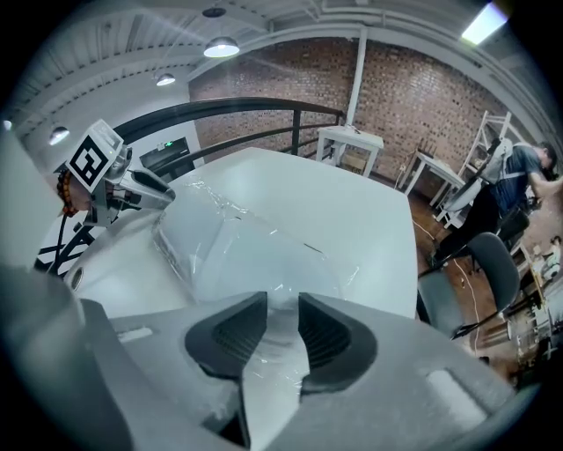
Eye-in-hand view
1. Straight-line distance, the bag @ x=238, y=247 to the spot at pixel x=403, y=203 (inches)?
15.4 inches
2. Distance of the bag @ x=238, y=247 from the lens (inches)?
6.0 inches
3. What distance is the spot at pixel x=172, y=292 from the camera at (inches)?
5.0 inches
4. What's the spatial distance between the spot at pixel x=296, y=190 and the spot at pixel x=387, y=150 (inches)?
99.1 inches
